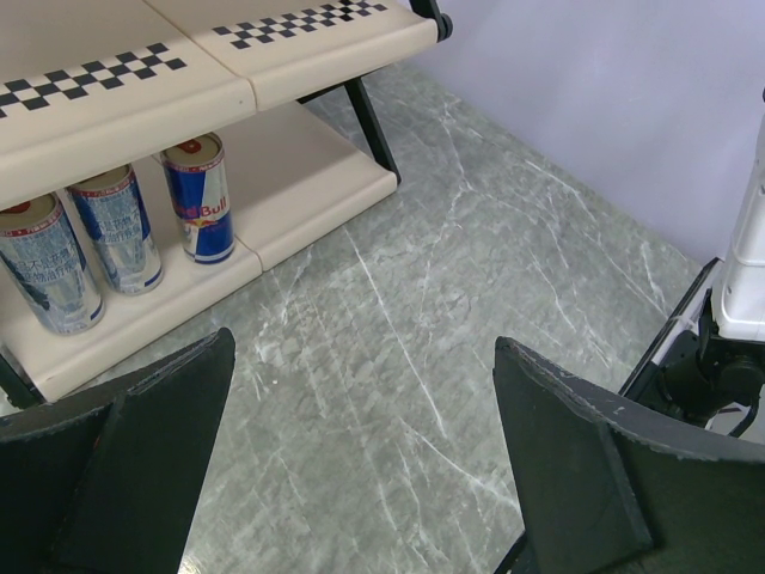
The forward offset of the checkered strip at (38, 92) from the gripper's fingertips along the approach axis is 20.6 centimetres.
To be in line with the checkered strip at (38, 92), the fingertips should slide 21.9 centimetres to the left.
